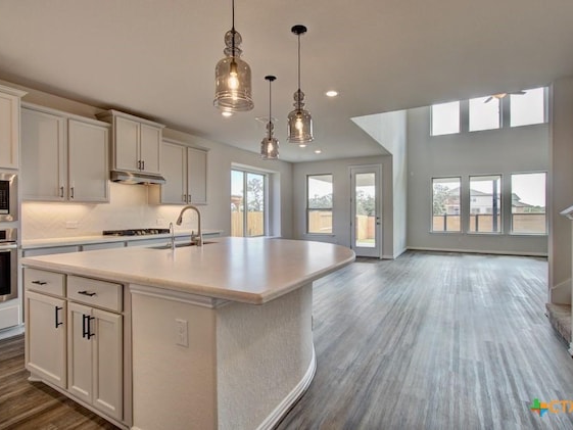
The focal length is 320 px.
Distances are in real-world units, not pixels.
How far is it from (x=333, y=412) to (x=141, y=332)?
1200 millimetres

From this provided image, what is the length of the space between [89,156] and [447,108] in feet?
29.9

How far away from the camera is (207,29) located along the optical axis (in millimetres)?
2367

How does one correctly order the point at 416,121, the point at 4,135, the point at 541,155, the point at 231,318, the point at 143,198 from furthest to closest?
the point at 416,121
the point at 541,155
the point at 143,198
the point at 4,135
the point at 231,318

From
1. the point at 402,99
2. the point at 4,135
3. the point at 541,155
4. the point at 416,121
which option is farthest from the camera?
the point at 416,121

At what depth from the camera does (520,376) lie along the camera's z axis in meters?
2.28

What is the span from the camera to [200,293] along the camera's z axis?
4.31 ft

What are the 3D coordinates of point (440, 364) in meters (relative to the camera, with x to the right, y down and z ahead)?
(1.20, 1.16, 2.49)

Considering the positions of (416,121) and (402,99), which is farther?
(416,121)

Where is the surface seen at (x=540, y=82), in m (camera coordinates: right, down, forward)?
(2.62, -1.37, 3.28)

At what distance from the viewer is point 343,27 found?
2.31m

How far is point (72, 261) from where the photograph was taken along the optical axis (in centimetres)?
201

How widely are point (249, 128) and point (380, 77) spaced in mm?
2481

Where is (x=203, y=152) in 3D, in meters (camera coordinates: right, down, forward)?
(-1.39, -1.05, 5.50)

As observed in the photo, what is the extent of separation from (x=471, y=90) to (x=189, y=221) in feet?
14.8

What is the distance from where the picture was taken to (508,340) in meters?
2.88

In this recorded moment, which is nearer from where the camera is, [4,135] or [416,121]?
[4,135]

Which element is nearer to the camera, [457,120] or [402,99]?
[402,99]

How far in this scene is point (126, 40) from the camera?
254 centimetres

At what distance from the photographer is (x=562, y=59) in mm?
2799

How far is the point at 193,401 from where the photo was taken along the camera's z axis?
59.3 inches

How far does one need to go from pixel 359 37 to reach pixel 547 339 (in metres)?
3.11

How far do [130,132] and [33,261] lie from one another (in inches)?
97.7
